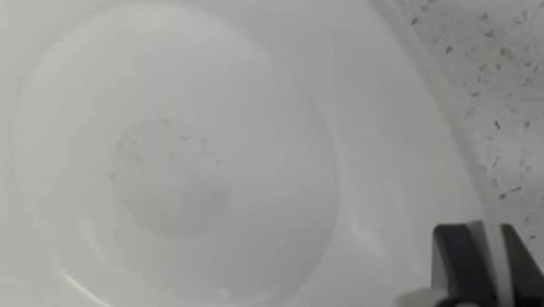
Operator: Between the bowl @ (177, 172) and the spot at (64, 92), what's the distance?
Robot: Close to 4.1 centimetres.
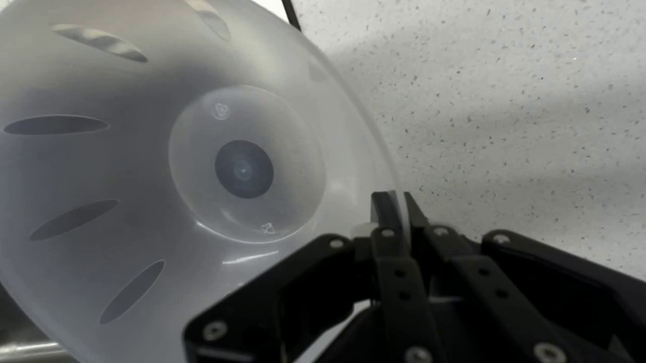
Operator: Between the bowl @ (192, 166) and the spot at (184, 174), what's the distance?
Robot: Close to 0.8 centimetres.
